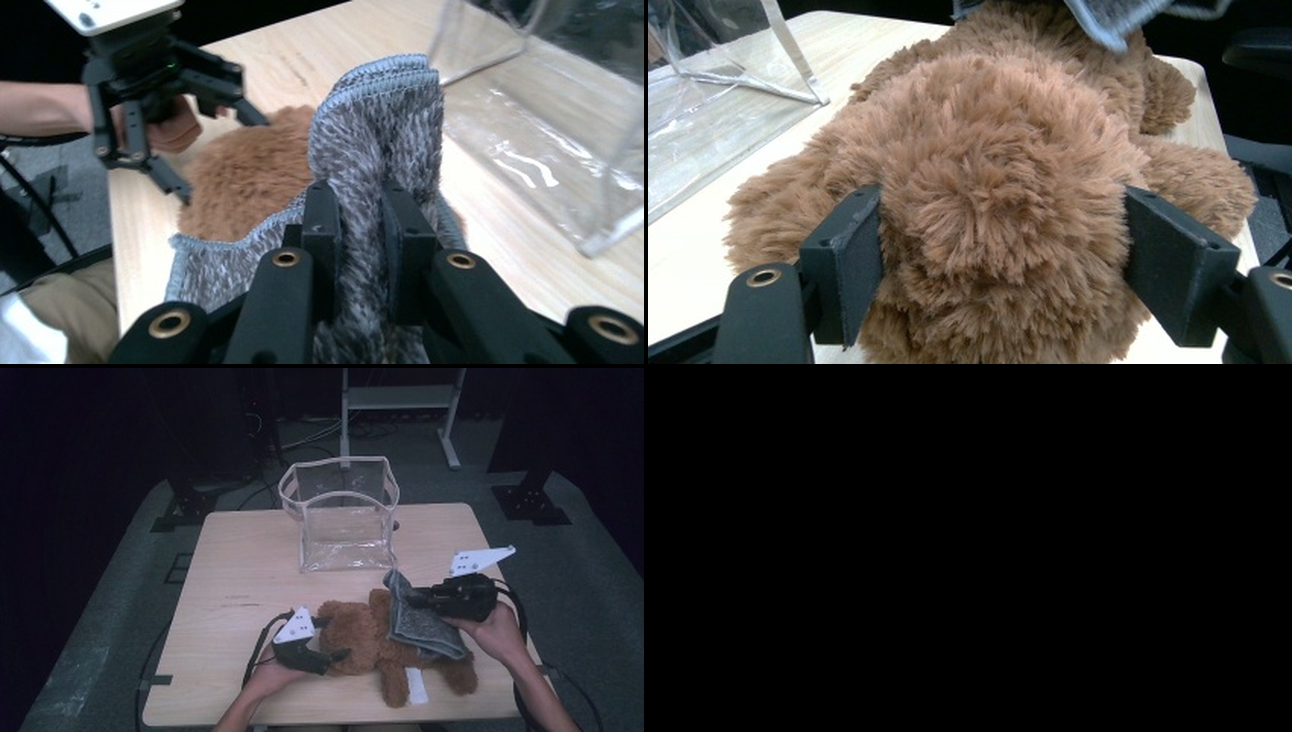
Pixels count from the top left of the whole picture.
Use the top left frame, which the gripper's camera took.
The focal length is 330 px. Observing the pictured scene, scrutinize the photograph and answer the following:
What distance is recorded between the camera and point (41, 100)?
0.29 meters

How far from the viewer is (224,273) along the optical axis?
10.3cm

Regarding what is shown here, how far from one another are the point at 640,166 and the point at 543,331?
37.9 cm

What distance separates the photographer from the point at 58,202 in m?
1.25

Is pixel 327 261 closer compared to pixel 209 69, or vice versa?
pixel 327 261

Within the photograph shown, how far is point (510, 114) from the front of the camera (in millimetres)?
375

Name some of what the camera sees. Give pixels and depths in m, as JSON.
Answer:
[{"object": "cloth", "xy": [380, 152], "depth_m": 0.110}]

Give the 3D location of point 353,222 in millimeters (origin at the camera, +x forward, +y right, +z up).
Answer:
(91, 9, -11)

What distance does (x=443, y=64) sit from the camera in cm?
45.1

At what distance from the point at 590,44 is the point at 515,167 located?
0.24 meters

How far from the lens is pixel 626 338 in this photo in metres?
0.05

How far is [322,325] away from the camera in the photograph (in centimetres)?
7.5

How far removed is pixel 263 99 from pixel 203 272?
360mm

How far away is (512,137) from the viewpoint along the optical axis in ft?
1.15

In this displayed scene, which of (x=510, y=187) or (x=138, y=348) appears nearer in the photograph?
(x=138, y=348)

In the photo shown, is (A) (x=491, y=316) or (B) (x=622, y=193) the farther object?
(B) (x=622, y=193)

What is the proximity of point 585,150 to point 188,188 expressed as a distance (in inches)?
14.73

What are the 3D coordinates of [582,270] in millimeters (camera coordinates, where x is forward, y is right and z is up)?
(255, 203, -69)
